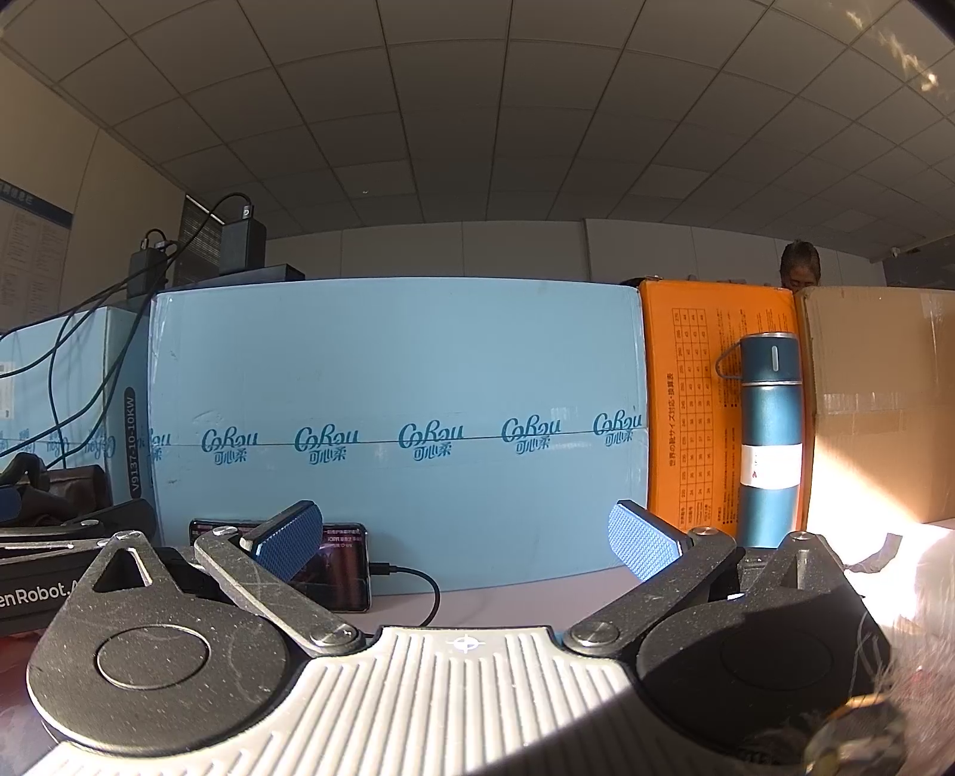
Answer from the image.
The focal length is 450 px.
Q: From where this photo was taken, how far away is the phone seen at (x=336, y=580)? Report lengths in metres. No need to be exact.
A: About 0.32 m
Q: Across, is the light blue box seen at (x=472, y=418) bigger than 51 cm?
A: No
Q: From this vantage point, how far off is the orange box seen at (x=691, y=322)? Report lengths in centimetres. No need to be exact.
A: About 40 cm
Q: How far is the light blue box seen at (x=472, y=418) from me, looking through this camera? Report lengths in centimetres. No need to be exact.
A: About 37 cm
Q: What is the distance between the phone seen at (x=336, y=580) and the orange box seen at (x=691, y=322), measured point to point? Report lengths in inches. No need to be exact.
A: About 16 in
